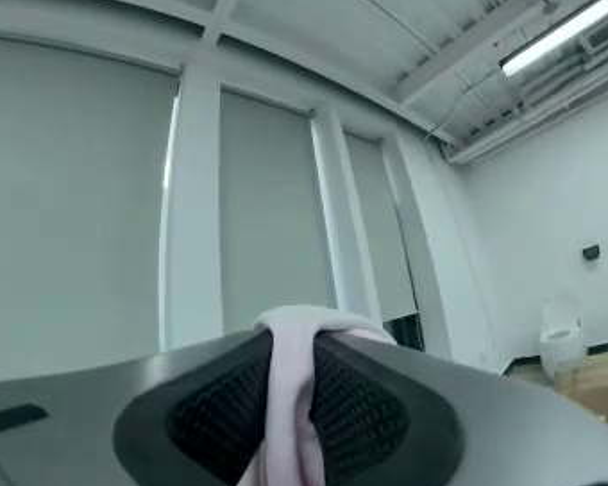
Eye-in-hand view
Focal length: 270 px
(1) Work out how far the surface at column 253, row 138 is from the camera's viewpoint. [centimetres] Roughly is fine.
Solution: 157
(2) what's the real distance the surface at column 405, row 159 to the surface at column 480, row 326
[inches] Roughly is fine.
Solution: 65
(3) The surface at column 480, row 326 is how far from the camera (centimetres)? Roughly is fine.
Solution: 220
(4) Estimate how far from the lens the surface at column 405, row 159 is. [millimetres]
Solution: 2244
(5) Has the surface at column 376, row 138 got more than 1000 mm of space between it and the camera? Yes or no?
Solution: yes
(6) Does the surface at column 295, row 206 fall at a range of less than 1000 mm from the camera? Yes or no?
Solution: no
